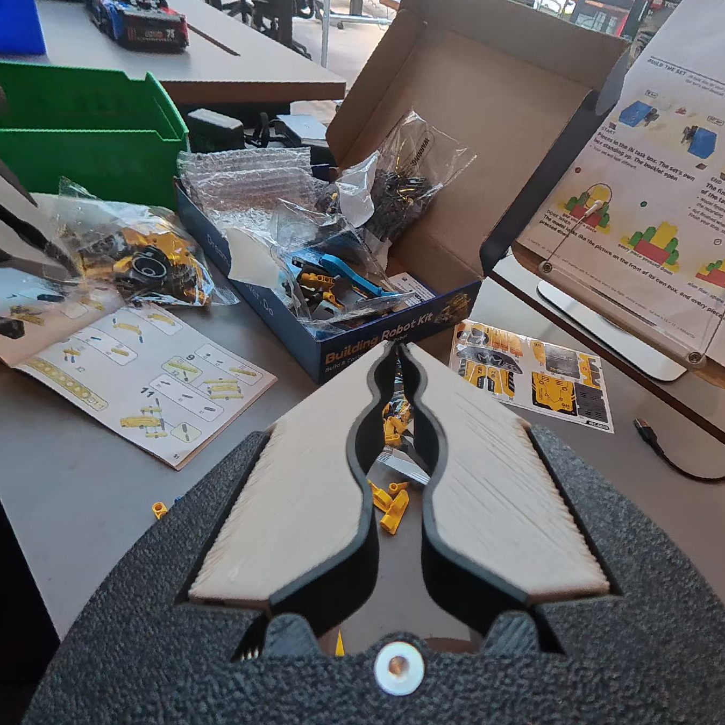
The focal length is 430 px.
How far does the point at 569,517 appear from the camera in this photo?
71mm

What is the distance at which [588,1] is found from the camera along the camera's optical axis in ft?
7.00

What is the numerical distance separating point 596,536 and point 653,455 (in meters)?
0.46

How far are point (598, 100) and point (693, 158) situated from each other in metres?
0.13

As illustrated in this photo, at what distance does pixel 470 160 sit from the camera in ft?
1.70

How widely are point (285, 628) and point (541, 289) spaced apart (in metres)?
0.64

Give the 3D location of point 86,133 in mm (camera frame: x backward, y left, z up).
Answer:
(-521, 290, 244)

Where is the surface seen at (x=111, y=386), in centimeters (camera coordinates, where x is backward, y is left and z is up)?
(-40.0, 21.2, -2.4)

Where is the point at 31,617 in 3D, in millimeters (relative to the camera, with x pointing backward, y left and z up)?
(-392, 281, -223)

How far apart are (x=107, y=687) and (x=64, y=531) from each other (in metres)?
0.32

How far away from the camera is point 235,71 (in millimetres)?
863

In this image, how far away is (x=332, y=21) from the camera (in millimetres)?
4872

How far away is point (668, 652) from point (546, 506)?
0.087 ft

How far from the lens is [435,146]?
1.747ft

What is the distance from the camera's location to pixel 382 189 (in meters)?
0.57

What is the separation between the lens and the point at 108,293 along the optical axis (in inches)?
18.83

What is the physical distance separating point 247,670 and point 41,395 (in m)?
0.42

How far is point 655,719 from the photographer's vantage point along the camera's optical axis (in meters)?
0.04
